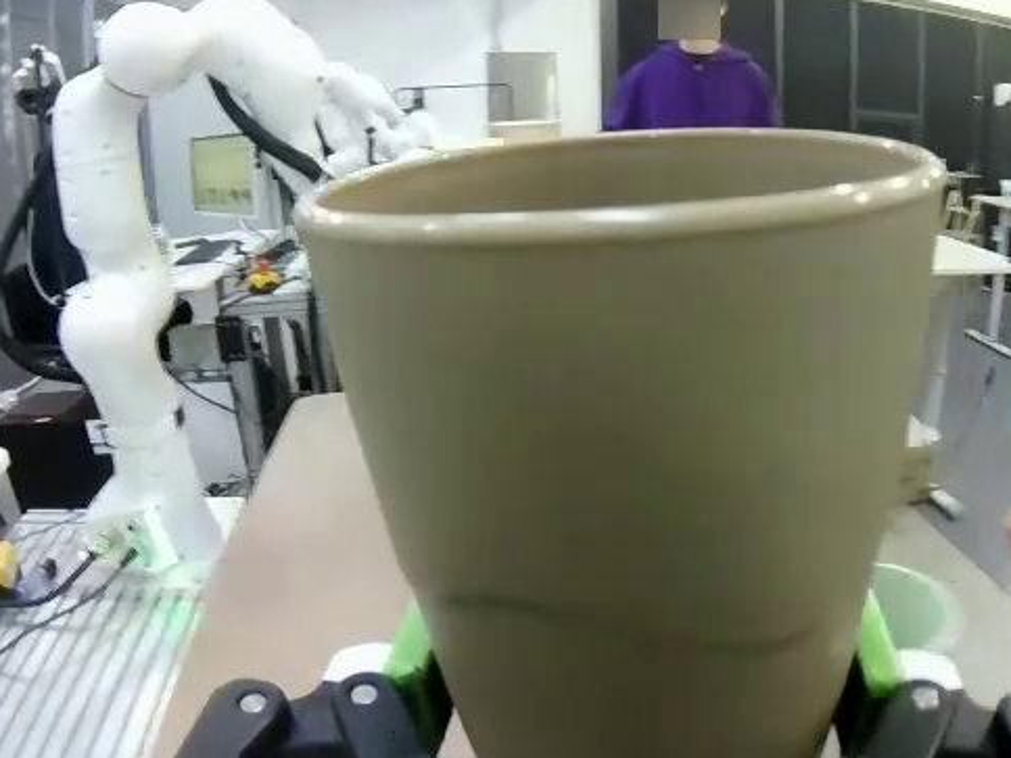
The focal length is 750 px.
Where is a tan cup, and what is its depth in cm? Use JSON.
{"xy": [629, 351], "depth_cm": 5.9}
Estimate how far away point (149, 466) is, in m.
0.842
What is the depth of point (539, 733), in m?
0.086
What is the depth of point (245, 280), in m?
2.461
